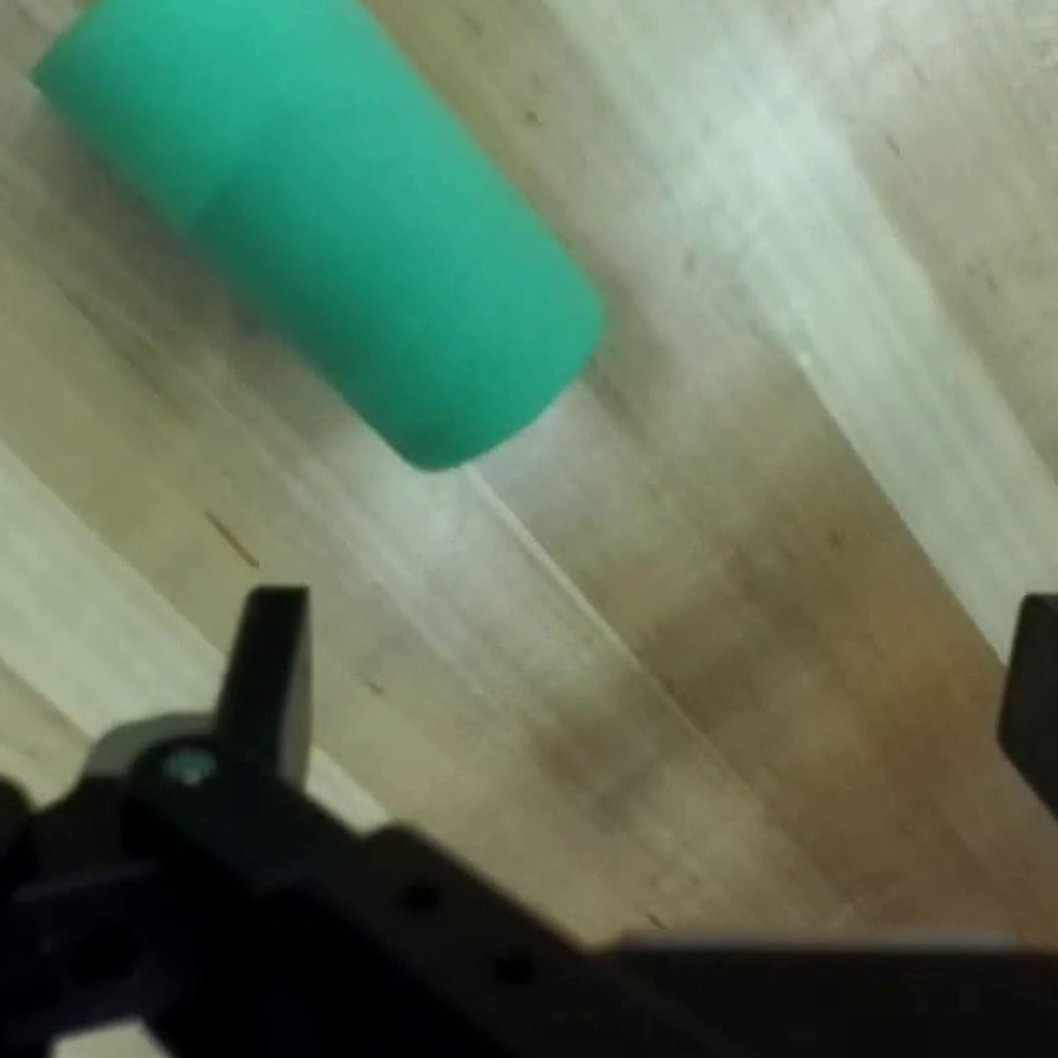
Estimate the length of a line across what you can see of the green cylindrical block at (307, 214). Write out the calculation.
Actual span ≈ 3.6 cm
Endpoints: (233, 285), (435, 96)
Span in the image = √((435 - 233)² + (285 - 96)²) = 277 px
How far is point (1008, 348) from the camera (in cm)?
22.2
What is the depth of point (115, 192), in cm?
18.8
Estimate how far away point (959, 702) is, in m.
0.25
